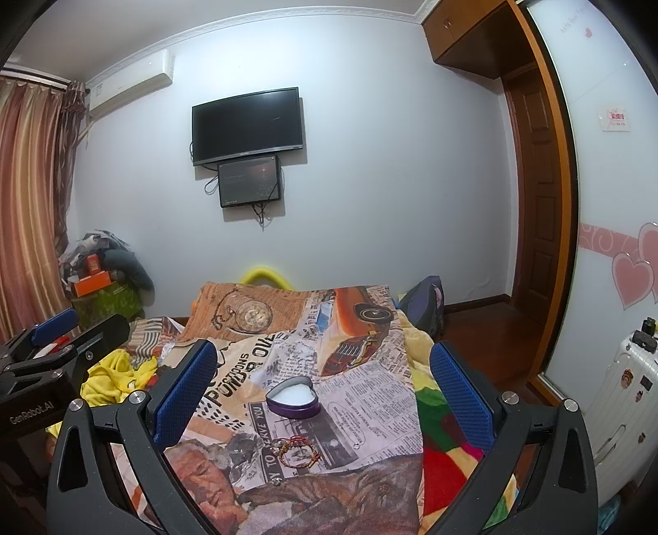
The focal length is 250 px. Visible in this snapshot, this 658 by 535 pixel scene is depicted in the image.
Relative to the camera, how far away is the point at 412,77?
1.363 metres

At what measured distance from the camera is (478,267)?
1.790m

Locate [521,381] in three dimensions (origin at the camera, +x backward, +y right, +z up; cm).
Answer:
(-99.2, 112.2, -61.0)

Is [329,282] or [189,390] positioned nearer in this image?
[189,390]

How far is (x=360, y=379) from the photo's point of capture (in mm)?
500

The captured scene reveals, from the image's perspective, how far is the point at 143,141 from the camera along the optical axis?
1366 millimetres

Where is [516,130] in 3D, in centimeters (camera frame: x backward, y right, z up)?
(-133.5, 156.8, 113.1)

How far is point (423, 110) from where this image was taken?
1.441 m

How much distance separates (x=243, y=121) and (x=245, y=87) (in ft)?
1.002

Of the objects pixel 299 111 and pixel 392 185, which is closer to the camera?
pixel 299 111

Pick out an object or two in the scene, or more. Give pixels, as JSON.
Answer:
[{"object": "white suitcase", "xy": [621, 391]}, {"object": "small ring", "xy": [276, 480]}]

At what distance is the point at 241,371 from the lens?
1.789 feet

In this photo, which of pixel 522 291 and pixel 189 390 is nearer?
pixel 189 390

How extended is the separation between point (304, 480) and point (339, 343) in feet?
1.342

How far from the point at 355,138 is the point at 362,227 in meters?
0.600

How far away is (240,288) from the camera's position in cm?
96.8

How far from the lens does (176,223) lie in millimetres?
1558

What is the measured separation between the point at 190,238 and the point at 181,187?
365 millimetres
